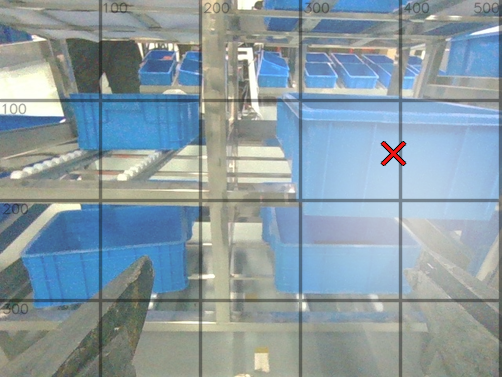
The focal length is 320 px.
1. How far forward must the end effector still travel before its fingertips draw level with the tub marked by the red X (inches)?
14.7 inches
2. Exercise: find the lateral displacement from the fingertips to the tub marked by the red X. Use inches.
7.8 inches right
